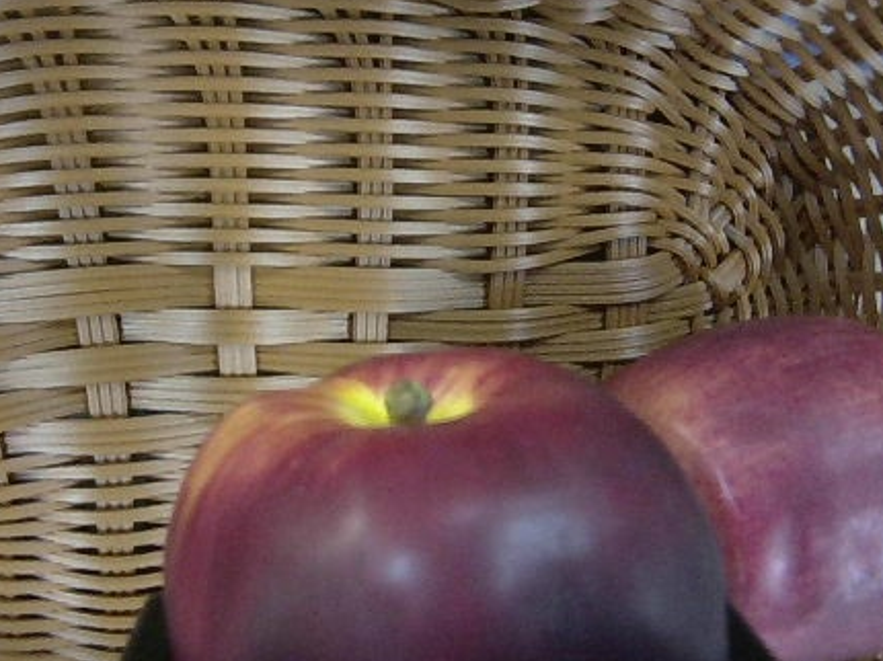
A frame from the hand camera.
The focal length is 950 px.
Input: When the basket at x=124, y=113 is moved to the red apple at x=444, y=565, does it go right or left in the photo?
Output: Right
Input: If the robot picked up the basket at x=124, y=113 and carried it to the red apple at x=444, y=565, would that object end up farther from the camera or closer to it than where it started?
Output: Closer
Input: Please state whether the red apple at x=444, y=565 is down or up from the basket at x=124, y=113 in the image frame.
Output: Down
